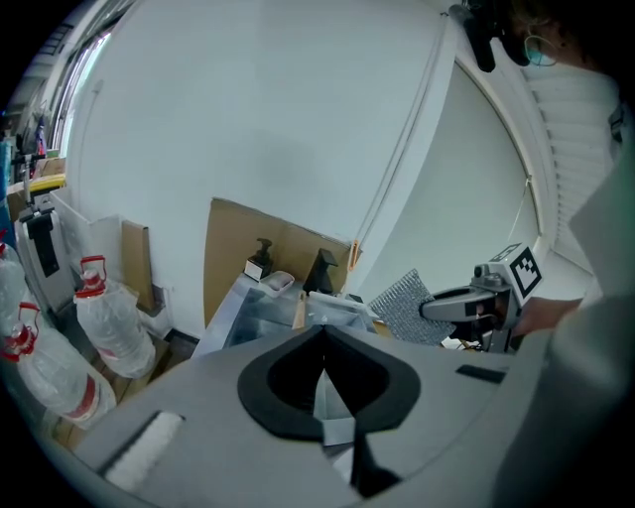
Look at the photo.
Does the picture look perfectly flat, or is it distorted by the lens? Distorted, like a fisheye view
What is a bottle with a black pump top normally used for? Dispensing liquid such as soap
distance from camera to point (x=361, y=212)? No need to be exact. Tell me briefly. From the lens, point (x=361, y=212) is about 569 millimetres away.
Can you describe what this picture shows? A fisheye view from a gripper shows a white-walled room with large clear plastic bottles on the left, a counter with a pump bottle and cardboard behind it, and another gripper with a square black-and-white marker holding a grey textured item on the right.
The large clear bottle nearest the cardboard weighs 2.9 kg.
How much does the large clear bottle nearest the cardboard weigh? 2.9 kg
